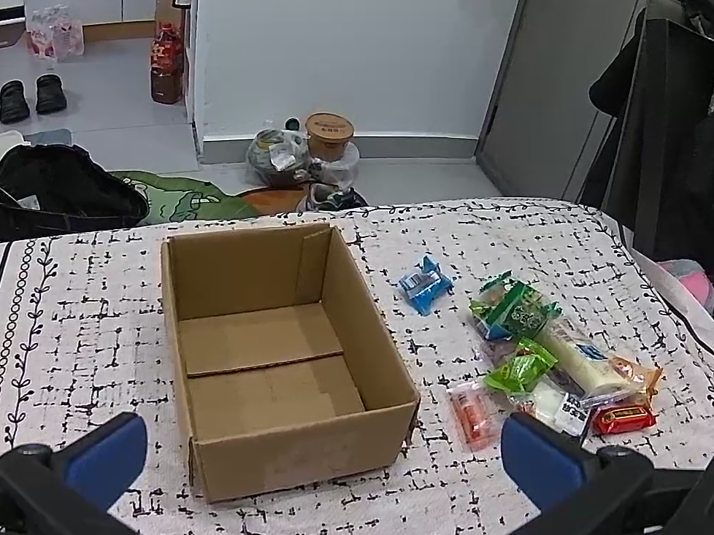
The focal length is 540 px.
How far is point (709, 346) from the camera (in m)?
0.528
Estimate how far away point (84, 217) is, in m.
1.054
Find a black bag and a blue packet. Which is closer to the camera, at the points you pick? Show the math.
Black bag: pixel (44, 190), depth ~ 102.7 cm
Blue packet: pixel (425, 282), depth ~ 55.1 cm
Comparison: 55.1 < 102.7
Closer: blue packet
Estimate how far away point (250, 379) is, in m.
0.466
